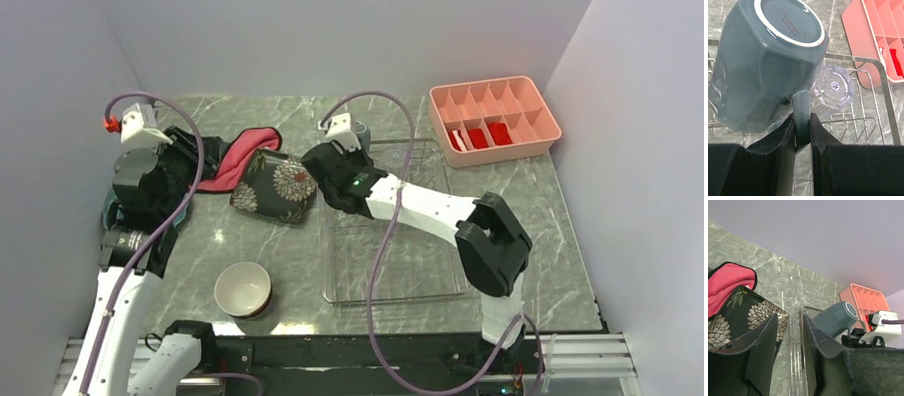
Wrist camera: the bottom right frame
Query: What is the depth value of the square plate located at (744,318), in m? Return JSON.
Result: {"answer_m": 0.448}
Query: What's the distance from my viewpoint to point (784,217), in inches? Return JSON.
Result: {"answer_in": 21.0}
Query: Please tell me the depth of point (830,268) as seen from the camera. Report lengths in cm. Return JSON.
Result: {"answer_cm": 75.3}
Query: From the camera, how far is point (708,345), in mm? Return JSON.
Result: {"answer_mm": 371}
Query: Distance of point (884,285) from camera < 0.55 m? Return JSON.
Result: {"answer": false}
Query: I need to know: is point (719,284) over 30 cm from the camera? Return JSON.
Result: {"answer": true}
